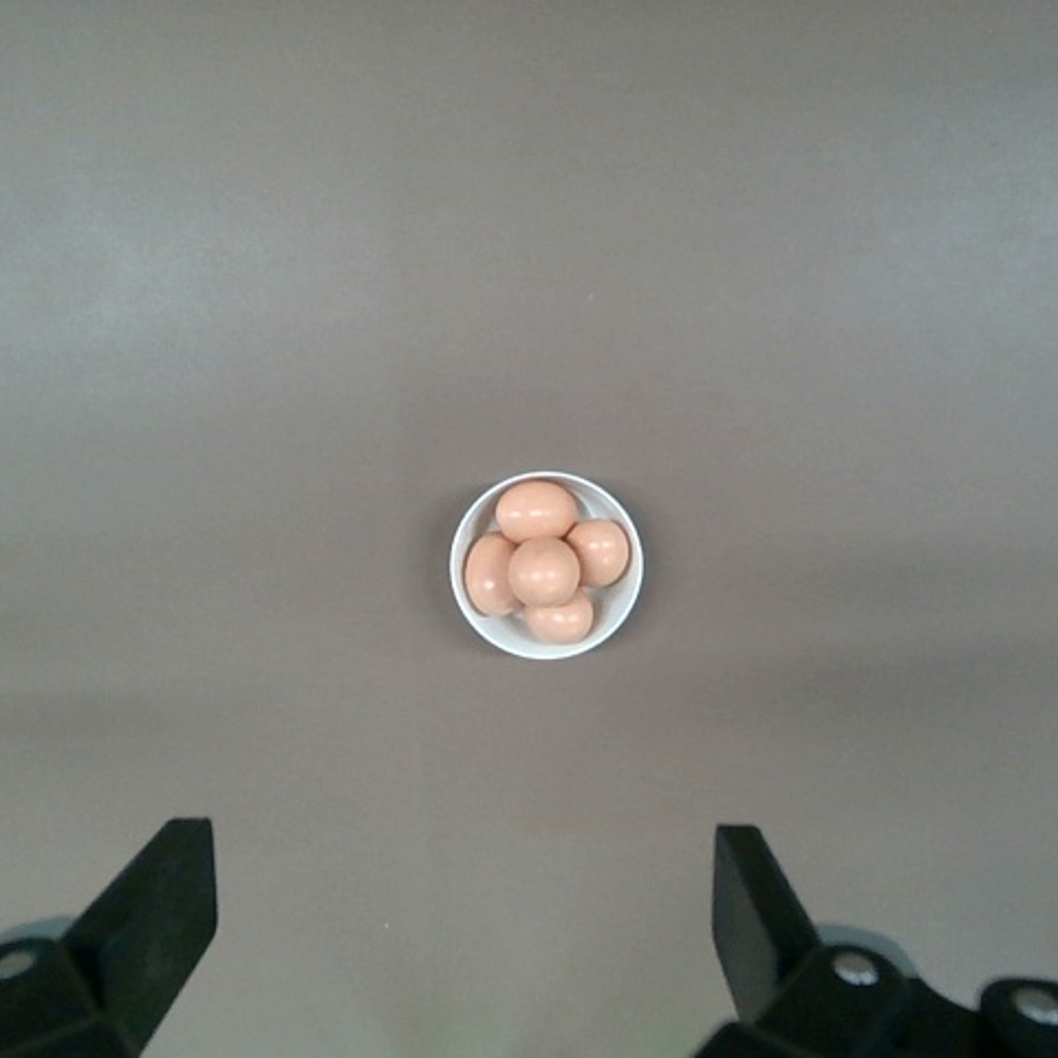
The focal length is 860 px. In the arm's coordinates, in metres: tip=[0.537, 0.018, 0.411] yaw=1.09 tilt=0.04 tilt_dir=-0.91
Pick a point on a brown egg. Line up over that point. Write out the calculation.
Brown egg: at (545, 571)
Spot straight below the gripper: (515, 537)
Error right in the picture ~ 0.018 m
Error up in the picture ~ -0.017 m
Picture right, in the arm's axes = (cos(yaw), sin(yaw)) = (cos(1.09), sin(1.09)) = (0.462, 0.887)
Picture up, in the arm's axes = (-sin(yaw), cos(yaw)) = (-0.887, 0.462)
Move = error right * picture right + error up * picture up = 0.018 * (0.462, 0.887) + (-0.017) * (-0.887, 0.462) = (0.023, 0.008) m
New position = tip + move = (0.537, 0.018) + (0.023, 0.008) = (0.560, 0.026) m
Length of the move = sqrt(0.023**2 + 0.008**2) = 0.024 m
Lined up before the move (within 0.02 m)? 0.024 >= 0.02, so no
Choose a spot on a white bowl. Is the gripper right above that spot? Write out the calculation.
White bowl: at (510, 633)
Spot straight below the gripper: (515, 537)
Error right in the picture ~ -0.004 m
Error up in the picture ~ -0.064 m
Picture right, in the arm's axes = (cos(yaw), sin(yaw)) = (cos(1.09), sin(1.09)) = (0.462, 0.887)
Picture up, in the arm's axes = (-sin(yaw), cos(yaw)) = (-0.887, 0.462)
Move = error right * picture right + error up * picture up = -0.004 * (0.462, 0.887) + (-0.064) * (-0.887, 0.462) = (0.055, -0.033) m
New position = tip + move = (0.537, 0.018) + (0.055, -0.033) = (0.592, -0.015) m
Length of the move = sqrt(0.055**2 + (-0.033)**2) = 0.064 m
Lined up (within 0.02 m)? 0.064 >= 0.02, so no
